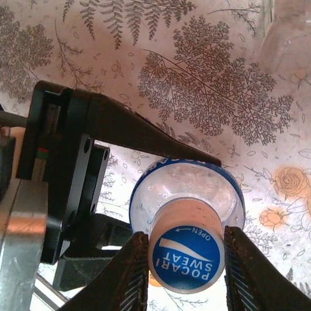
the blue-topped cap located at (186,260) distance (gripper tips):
11mm
